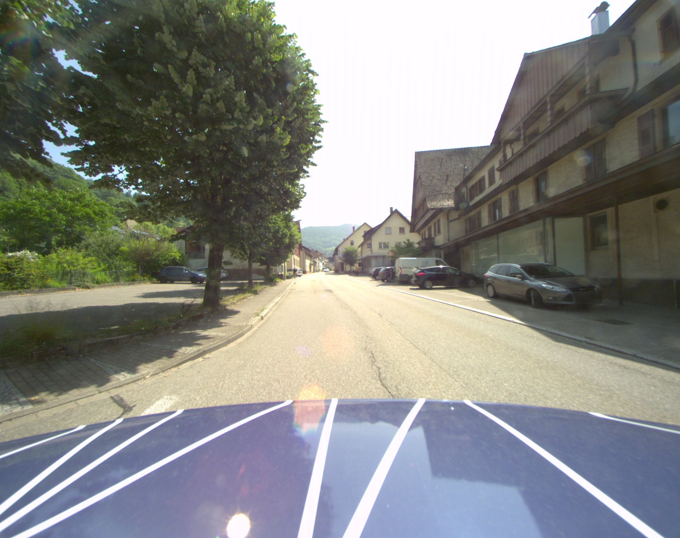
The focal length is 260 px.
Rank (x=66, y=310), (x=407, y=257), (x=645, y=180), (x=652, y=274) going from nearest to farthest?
(x=645, y=180) → (x=652, y=274) → (x=66, y=310) → (x=407, y=257)

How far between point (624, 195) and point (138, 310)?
15.8 metres

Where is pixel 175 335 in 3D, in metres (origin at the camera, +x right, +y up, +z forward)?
(-3.90, -1.58, 6.02)

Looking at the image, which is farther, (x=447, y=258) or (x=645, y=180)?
(x=447, y=258)

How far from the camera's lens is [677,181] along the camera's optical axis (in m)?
6.45

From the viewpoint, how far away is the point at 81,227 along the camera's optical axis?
3181 cm

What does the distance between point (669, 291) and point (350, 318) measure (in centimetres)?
910

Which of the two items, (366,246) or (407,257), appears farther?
(366,246)

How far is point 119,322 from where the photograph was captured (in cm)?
715

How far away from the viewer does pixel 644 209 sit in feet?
27.5

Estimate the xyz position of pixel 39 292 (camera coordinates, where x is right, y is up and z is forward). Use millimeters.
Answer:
(-15041, -1158, 12590)

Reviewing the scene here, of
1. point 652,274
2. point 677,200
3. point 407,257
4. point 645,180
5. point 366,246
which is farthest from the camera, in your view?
point 366,246

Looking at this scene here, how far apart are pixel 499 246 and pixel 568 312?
793cm

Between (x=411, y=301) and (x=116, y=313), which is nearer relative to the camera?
(x=116, y=313)

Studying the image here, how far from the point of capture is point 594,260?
10305 mm

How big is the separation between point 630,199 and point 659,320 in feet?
12.3

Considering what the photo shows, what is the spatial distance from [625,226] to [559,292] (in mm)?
3873

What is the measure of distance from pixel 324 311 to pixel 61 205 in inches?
1626

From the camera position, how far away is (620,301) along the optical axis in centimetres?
819

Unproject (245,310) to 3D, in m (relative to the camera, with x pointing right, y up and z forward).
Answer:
(-3.72, -1.62, 10.08)

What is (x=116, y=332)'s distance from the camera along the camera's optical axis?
6110 millimetres

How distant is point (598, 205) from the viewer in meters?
8.68

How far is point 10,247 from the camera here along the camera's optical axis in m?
27.3
